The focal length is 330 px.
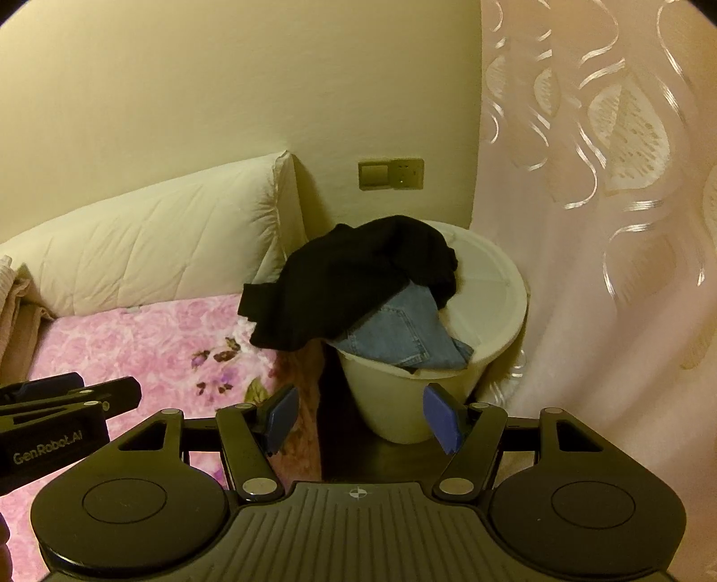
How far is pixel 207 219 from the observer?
2.358ft

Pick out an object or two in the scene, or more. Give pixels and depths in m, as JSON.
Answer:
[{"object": "sheer patterned curtain", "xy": [605, 202], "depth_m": 0.300}, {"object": "switch-and-socket plate", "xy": [391, 173], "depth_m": 0.880}, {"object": "plain cream wall", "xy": [224, 90], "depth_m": 0.676}]

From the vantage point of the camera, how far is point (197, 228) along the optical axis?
28.50 inches

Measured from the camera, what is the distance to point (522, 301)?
701 millimetres

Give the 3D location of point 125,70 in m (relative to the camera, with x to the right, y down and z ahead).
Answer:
(-0.635, -0.661, 0.567)

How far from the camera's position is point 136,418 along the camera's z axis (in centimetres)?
58.0

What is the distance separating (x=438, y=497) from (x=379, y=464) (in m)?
1.11

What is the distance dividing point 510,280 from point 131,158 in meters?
1.12

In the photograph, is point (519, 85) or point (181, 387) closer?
point (519, 85)

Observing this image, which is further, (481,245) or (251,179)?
(481,245)

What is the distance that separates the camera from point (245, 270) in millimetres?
794

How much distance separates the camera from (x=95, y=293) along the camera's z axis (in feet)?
2.58

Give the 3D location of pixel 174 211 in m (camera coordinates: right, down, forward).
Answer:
(-0.446, -0.244, 0.711)

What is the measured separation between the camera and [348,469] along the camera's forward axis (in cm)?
104.1

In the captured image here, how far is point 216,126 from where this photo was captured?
74.2 centimetres

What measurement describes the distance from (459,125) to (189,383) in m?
0.92

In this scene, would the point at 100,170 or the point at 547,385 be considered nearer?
the point at 547,385

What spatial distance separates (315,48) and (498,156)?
517 millimetres
